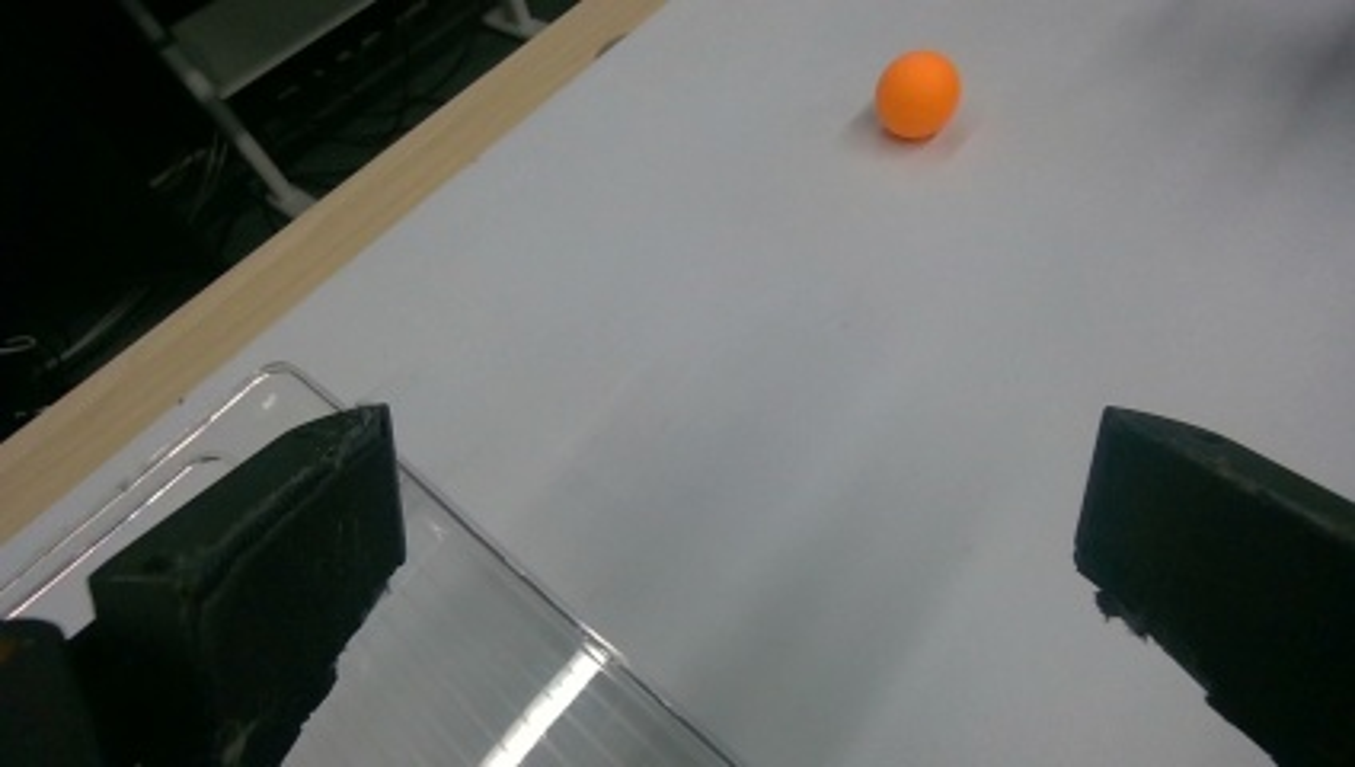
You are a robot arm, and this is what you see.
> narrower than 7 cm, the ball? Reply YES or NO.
YES
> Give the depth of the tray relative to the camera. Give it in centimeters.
25.4 cm
